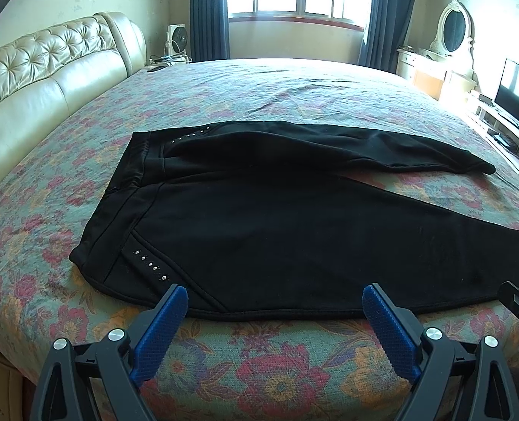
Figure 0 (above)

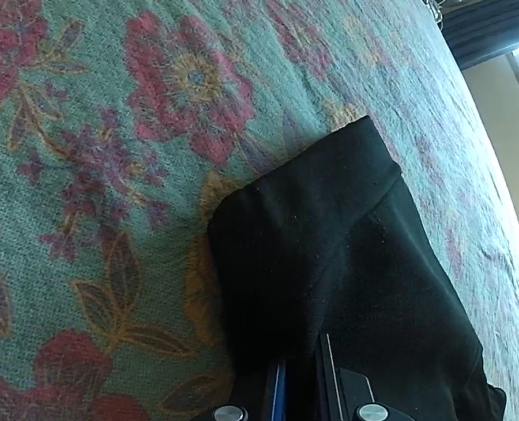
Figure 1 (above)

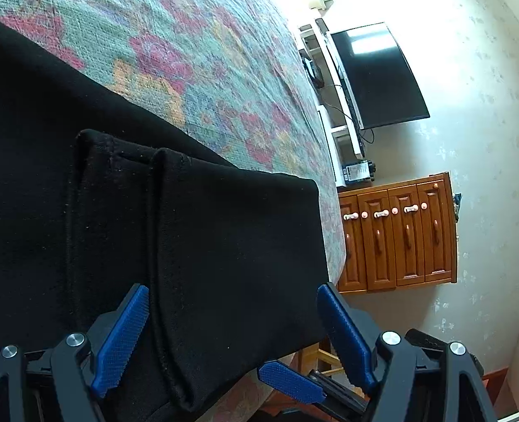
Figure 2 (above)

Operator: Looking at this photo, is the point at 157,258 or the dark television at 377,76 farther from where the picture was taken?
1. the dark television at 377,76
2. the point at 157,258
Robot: 1. the dark television at 377,76
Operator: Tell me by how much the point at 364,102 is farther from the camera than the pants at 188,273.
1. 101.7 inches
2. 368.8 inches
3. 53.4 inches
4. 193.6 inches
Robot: 3. 53.4 inches
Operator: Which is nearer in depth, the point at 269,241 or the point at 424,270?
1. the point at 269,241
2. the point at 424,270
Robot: 1. the point at 269,241
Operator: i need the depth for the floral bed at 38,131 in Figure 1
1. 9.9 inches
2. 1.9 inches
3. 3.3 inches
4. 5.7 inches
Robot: 3. 3.3 inches
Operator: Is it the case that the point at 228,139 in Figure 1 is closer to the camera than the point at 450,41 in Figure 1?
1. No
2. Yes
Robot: 2. Yes
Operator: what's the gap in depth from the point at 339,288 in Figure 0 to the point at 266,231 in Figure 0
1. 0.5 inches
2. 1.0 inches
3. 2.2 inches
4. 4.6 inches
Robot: 3. 2.2 inches
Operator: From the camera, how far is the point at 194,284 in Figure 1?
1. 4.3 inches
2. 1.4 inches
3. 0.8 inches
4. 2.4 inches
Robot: 1. 4.3 inches
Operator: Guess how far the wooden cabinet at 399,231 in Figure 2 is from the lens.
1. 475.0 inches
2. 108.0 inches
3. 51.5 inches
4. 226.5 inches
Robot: 3. 51.5 inches
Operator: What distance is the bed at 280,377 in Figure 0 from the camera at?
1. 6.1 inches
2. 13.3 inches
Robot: 1. 6.1 inches
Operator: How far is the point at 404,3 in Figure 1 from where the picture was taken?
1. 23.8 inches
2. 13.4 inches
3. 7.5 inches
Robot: 1. 23.8 inches
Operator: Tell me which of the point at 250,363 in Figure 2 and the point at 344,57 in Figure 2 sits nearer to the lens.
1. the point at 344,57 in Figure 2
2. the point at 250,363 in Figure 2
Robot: 2. the point at 250,363 in Figure 2
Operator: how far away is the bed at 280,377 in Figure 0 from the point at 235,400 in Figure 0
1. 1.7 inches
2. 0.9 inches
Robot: 1. 1.7 inches
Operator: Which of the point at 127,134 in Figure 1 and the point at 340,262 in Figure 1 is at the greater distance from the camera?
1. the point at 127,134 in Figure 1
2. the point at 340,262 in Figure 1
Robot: 2. the point at 340,262 in Figure 1
